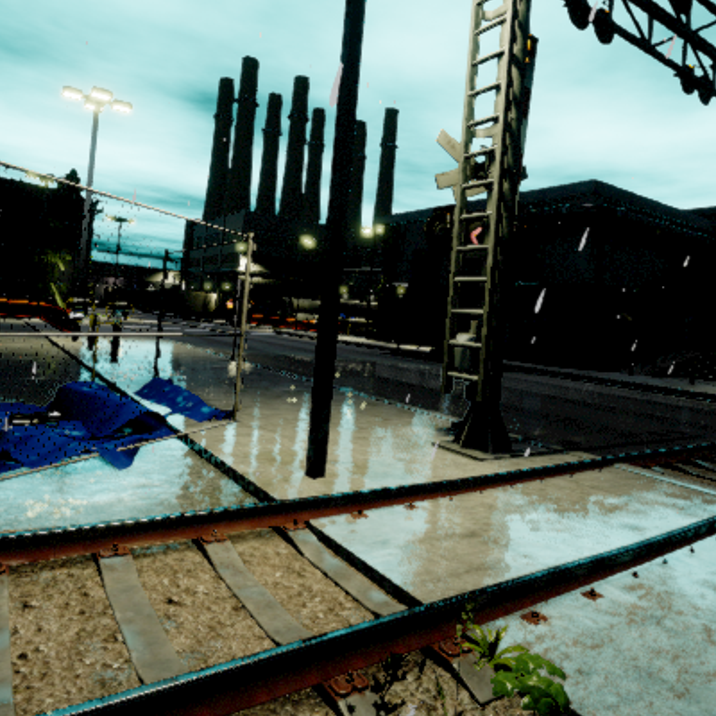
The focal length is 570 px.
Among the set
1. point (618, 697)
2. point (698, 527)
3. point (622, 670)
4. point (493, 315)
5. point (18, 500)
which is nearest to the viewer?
point (618, 697)

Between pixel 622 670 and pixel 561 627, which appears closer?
pixel 622 670

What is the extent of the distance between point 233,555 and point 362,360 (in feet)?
80.2

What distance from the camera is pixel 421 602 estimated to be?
13.0 feet

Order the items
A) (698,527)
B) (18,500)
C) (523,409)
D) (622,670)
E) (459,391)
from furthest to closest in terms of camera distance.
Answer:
(459,391) > (523,409) > (18,500) > (698,527) > (622,670)

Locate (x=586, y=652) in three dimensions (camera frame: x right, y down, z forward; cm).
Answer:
(136, 172, 344)

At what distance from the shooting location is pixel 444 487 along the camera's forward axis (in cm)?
633

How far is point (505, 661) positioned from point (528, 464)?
508cm

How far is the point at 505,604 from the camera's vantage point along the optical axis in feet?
12.7

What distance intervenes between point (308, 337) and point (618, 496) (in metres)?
44.3

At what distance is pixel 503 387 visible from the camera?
2096 cm

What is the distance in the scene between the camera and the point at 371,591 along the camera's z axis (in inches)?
167

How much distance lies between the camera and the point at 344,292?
72647 mm

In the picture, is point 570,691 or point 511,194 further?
point 511,194

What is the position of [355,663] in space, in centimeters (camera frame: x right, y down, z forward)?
(0, 160, 321)

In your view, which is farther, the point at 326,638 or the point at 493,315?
the point at 493,315

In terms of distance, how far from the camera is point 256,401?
1192 cm

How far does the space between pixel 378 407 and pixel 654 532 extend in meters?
7.24

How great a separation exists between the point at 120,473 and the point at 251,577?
328cm

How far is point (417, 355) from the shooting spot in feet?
119

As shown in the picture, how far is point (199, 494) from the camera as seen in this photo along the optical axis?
6.38 meters

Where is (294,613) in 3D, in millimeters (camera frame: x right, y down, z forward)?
(-390, 1636, 3938)

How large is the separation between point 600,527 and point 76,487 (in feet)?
17.6
